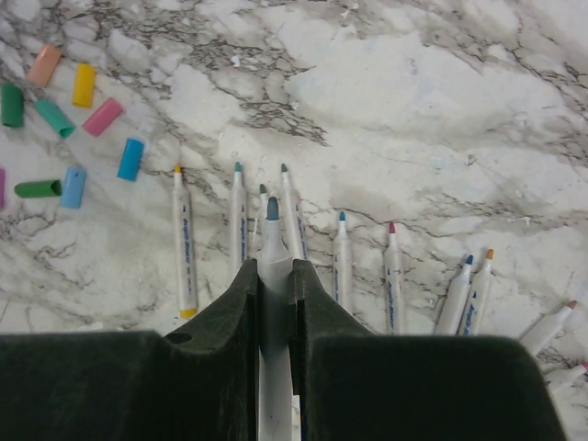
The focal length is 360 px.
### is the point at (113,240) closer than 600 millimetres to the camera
Yes.

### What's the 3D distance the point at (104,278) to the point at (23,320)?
74 millimetres or so.

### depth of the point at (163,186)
It's 271 millimetres away.

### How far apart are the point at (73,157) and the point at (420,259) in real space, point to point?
272 millimetres or so.

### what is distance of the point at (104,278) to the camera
The depth is 274 millimetres.

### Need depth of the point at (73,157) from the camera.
It's 276 millimetres away.

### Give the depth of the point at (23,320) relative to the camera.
About 279 millimetres from the camera.

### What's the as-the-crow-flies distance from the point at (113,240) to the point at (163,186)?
It comes to 57 millimetres.

